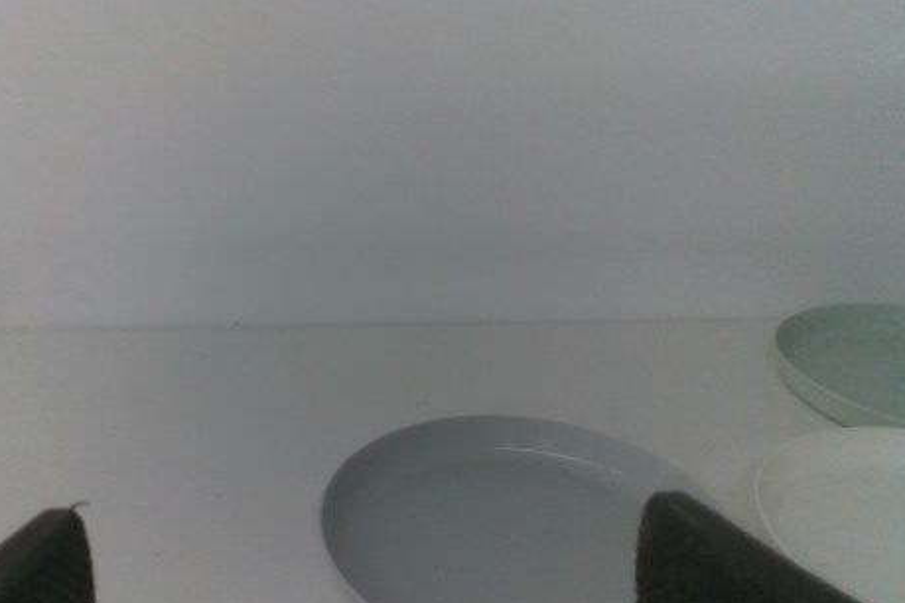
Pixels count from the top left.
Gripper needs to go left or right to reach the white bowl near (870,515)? That's right.
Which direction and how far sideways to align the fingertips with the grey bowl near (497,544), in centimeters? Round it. Something like 7 centimeters to the right.
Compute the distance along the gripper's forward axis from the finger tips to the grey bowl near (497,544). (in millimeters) It's 241 millimeters.
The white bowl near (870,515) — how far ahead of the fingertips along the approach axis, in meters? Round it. Approximately 0.26 meters.
